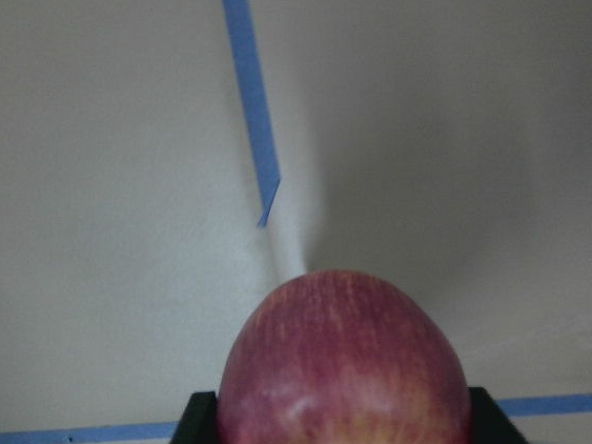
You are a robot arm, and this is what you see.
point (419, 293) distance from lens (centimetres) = 20.3
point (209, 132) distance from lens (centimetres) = 19.6
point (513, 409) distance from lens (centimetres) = 21.3
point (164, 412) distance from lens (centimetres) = 24.5
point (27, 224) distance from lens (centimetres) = 22.4
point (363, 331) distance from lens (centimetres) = 12.4
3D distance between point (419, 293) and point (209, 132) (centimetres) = 10.9
